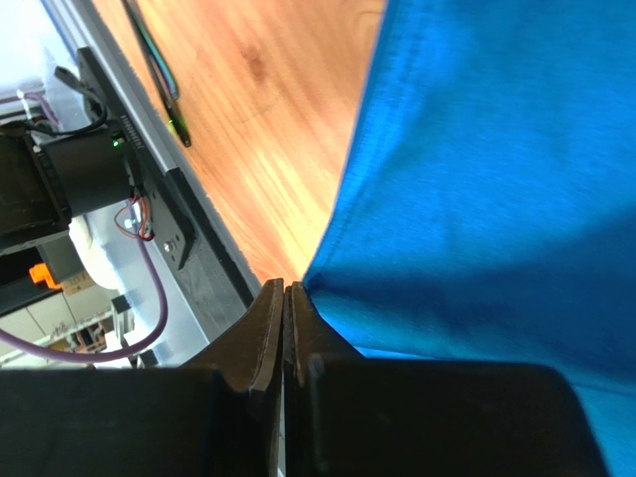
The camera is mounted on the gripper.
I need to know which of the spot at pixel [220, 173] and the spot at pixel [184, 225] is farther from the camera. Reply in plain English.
The spot at pixel [184, 225] lies farther out.
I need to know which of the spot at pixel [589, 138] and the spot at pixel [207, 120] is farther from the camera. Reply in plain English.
The spot at pixel [207, 120] lies farther out.
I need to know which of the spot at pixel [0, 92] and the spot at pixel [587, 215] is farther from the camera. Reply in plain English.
The spot at pixel [0, 92] lies farther out.
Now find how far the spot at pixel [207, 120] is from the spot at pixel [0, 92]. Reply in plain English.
It's about 54.7 cm.
